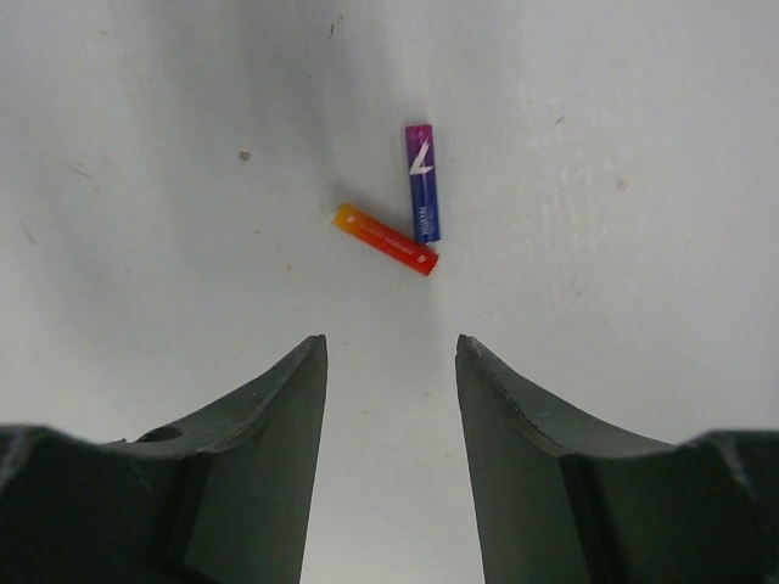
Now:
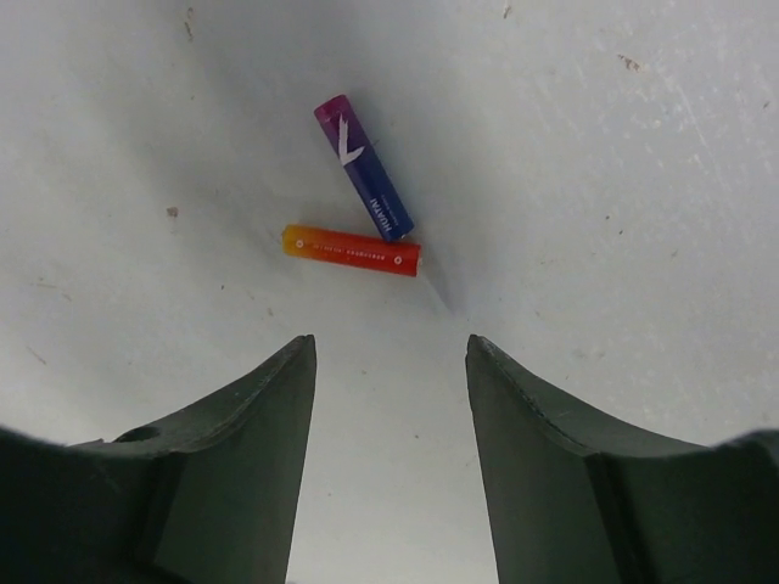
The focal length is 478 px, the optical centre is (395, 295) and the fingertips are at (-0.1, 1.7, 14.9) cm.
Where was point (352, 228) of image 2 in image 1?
[391, 223]
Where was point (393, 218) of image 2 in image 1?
[432, 226]
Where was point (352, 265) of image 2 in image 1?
[383, 251]
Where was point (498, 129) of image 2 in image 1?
[524, 193]
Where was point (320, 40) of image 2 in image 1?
[429, 81]
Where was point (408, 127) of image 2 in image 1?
[464, 166]
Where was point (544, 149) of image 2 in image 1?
[549, 218]
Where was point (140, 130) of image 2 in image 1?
[251, 82]
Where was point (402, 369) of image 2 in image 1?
[382, 349]
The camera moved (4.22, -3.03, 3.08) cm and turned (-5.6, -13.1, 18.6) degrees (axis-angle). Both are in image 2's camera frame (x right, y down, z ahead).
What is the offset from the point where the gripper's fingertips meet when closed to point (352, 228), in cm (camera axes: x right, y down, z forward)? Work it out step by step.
Same point in image 1: (391, 223)
Lens distortion: small
With the camera's turn undone = (391, 223) rotated by (5.6, 13.1, -18.6) degrees = (469, 160)
Disparity in x = 469 − 352 = 117 px
Pixels from centre = 469 − 395 = 74 px
Depth = (focal length × move right − pixels from centre × move ahead) ÷ disparity = (478 × 4.22 − 74 × 3.08) ÷ 117 = (2017.16 − 227.92) ÷ 117 = 1789.24 ÷ 117 = 15.3 cm
Right of the camera = (x − centre x) × depth ÷ focal length = (352 − 395) × 15.3 ÷ 478 = -1.4 cm
Down from the camera = (y − centre y) × depth ÷ focal length = (228 − 295) × 15.3 ÷ 478 = -2.1 cm
From the fingertips = (right, down, depth) − fingertips = (-1.4, -2.1, 15.3) − (-0.1, 1.7, 14.9) = (-1.3, -3.8, 0.4) cm
Between the fingers? no
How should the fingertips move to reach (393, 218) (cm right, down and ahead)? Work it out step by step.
Same point in image 1: (432, 226)
Lens distortion: small
With the camera's turn undone = (432, 226) rotated by (5.6, 13.1, -18.6) degrees = (512, 147)
Disparity in x = 512 − 393 = 119 px
Pixels from centre = 512 − 395 = 117 px
Depth = (focal length × move right − pixels from centre × move ahead) ÷ disparity = (478 × 4.22 − 117 × 3.08) ÷ 119 = (2017.16 − 360.36) ÷ 119 = 1656.8 ÷ 119 = 13.9 cm
Right of the camera = (x − centre x) × depth ÷ focal length = (393 − 395) × 13.9 ÷ 478 = -0.1 cm
Down from the camera = (y − centre y) × depth ÷ focal length = (218 − 295) × 13.9 ÷ 478 = -2.2 cm
From the fingertips = (right, down, depth) − fingertips = (-0.1, -2.2, 13.9) − (-0.1, 1.7, 14.9) = (0.0, -3.9, -1.0) cm
Between the fingers? no
